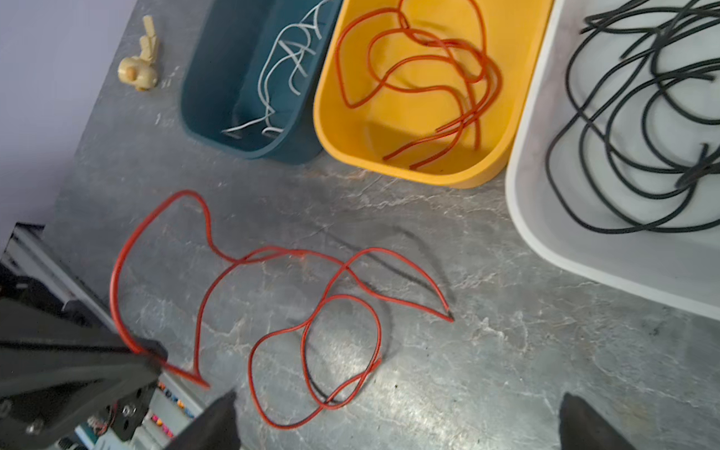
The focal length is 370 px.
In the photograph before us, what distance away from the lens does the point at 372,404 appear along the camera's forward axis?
31.5 centimetres

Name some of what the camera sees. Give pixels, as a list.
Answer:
- black cables (678,80)

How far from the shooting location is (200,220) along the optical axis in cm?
45.3

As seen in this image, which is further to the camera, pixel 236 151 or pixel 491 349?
pixel 236 151

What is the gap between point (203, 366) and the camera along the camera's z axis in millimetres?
416

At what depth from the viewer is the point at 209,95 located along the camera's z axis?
415 mm

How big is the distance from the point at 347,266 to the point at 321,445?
0.143m

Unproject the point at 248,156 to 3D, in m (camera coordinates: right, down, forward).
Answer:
(-0.095, -0.057, 0.333)

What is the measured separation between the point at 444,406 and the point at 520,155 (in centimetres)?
18.5

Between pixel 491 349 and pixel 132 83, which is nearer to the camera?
pixel 491 349

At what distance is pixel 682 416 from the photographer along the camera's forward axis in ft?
0.703

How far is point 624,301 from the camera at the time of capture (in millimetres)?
236

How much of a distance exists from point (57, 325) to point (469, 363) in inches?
9.83

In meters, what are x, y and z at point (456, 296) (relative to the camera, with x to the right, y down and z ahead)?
(0.078, 0.052, 0.292)

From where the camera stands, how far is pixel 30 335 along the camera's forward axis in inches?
7.67

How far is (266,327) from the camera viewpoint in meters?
0.382

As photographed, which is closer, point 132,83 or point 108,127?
point 132,83

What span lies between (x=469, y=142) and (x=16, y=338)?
29.4cm
